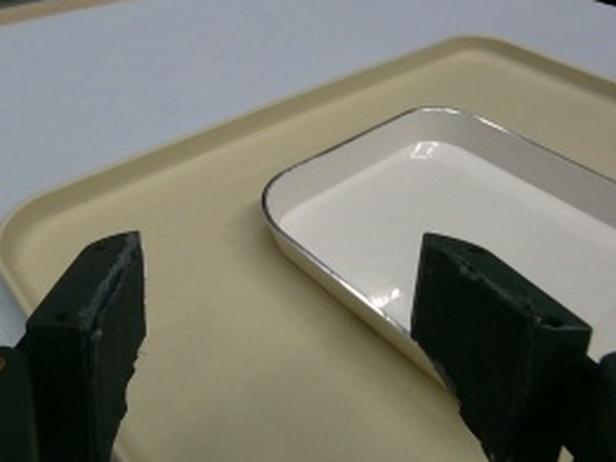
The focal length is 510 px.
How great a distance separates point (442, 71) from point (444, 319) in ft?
1.058

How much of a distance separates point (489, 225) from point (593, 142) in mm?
123

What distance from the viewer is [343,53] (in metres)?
0.402

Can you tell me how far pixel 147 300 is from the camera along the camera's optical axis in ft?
0.645

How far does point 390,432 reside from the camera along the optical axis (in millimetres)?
173

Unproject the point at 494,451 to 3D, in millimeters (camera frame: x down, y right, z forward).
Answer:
(33, 27, 80)

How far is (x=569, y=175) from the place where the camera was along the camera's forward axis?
0.278 m

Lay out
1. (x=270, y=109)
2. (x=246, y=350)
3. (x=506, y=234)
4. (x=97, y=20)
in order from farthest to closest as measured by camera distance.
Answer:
(x=97, y=20) > (x=270, y=109) > (x=506, y=234) > (x=246, y=350)

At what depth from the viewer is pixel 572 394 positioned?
75 millimetres

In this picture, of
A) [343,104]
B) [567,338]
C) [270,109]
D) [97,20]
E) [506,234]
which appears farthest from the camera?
[97,20]

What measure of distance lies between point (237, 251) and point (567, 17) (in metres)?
0.440

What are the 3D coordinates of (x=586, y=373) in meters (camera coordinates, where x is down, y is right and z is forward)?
(0.019, 0.037, 0.075)

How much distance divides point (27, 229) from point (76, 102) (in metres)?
0.129

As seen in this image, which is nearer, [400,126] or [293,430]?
[293,430]

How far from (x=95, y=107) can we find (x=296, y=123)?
0.125 metres

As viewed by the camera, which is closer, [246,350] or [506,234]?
[246,350]

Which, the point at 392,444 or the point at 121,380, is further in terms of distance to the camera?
the point at 392,444

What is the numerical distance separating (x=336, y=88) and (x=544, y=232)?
0.145 m

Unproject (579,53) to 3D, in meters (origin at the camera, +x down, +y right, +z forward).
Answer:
(-0.144, 0.216, 0.447)

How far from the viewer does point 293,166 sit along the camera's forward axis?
0.901 ft

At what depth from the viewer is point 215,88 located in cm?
33.9

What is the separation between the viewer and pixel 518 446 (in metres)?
0.077

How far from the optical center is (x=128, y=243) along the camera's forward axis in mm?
89
